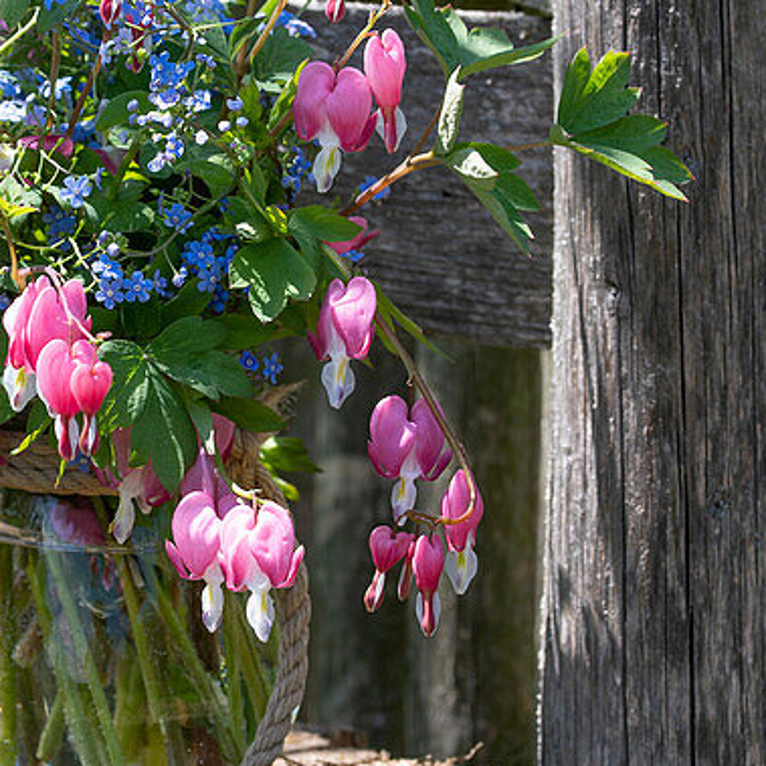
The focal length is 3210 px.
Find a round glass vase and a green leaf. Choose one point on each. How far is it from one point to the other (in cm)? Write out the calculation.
Round glass vase: pixel (65, 663), depth: about 90.7 cm
Green leaf: pixel (615, 124), depth: about 85.4 cm
Offset in the image plane: about 20.9 cm
Depth offset = 90.7 - 85.4 = 5.3 cm
Distance = sqrt(offset in the image plane^2 + depth offset^2) = sqrt(20.9^2 + 5.3^2) = 21.6 cm
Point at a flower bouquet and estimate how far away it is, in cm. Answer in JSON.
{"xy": [69, 281], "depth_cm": 82.9}
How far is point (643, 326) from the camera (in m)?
0.923
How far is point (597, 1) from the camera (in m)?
0.925
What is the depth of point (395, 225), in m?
0.998
